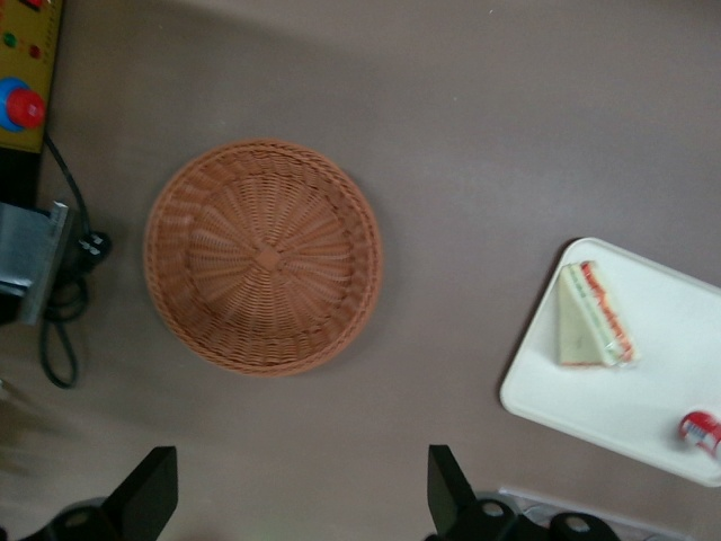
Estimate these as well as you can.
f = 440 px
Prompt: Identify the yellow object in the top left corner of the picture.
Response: It is a control box with a red push button.

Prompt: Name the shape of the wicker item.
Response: The wicker item is round.

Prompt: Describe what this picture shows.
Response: A robot's gripper is over a grey-brown surface with a woven basket, a white tray holding a sandwich and a red can-like item, and a yellow control box with a red button at the upper left.

Prompt: Compute the depth of the spot at pixel <701, 428> in camera coordinates. (Unit: centimetres) Answer in a sentence.
Response: The camera is separated from the spot at pixel <701, 428> by 60.0 cm.

Prompt: For this image, determine the depth of the brown table at pixel <473, 125>. (Unit: centimetres) Answer in a sentence.
Response: The z-distance from the camera to the brown table at pixel <473, 125> is 55.8 cm.

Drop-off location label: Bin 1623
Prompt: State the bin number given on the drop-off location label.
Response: Bin 1623

